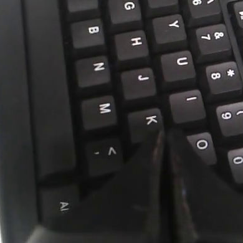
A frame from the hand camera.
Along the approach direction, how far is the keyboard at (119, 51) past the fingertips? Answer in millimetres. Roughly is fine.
37
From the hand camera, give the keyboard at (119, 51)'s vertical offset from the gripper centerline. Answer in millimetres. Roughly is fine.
up 37
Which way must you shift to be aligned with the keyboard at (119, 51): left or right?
left
